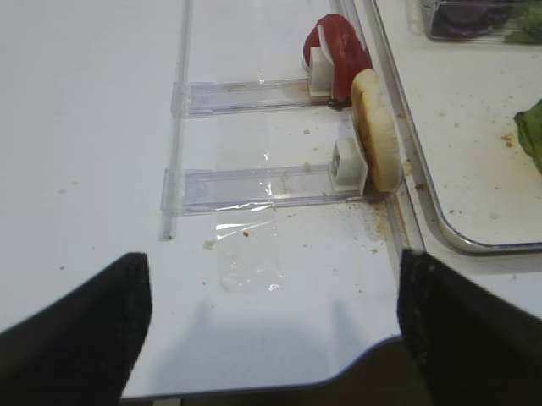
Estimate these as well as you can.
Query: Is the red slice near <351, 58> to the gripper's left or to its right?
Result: Right
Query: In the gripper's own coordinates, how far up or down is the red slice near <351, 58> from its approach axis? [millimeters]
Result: 42 mm up
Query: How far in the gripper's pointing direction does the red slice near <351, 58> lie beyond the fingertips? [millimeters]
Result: 242 mm
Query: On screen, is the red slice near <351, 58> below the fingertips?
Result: No
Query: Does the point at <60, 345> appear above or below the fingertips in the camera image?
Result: Below
